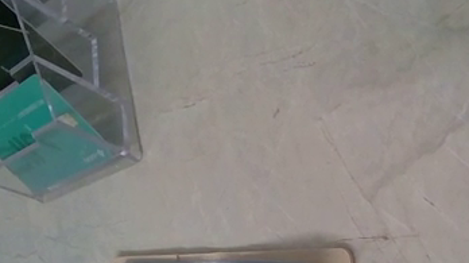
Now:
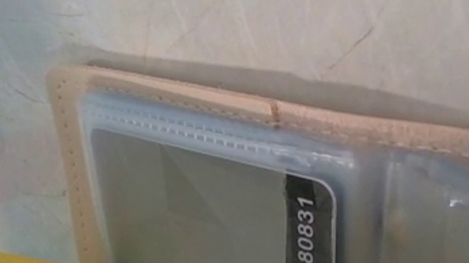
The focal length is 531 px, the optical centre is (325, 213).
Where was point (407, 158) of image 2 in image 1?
[217, 262]
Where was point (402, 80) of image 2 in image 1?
[215, 240]
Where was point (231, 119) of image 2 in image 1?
[172, 259]
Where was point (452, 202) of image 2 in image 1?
out of view
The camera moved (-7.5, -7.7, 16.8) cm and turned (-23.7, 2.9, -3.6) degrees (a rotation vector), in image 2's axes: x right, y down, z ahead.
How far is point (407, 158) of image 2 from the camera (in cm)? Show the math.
Match in image 1: (217, 262)
Lens distortion: small
With the camera's turn undone = (217, 262) rotated by (23.7, -2.9, 3.6) degrees = (186, 27)
Disparity in x = 186 - 407 = -221 px
Pixels from centre = 186 - 325 = -139 px
Depth = (focal length × move right - pixels from centre × move ahead) / disparity = (531 × (-7.5) - (-139) × 16.8) / (-221) = (-3982.5 - (-2335.2)) / (-221) = -1647.3 / (-221) = 7.5 cm
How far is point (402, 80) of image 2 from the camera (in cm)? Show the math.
Match in image 1: (215, 240)
Lens distortion: small
With the camera's turn undone = (215, 240) rotated by (23.7, -2.9, 3.6) degrees = (183, 2)
Disparity in x = 183 - 402 = -219 px
Pixels from centre = 183 - 325 = -142 px
Depth = (focal length × move right - pixels from centre × move ahead) / disparity = (531 × (-7.5) - (-142) × 16.8) / (-219) = (-3982.5 - (-2385.6)) / (-219) = -1596.9 / (-219) = 7.3 cm
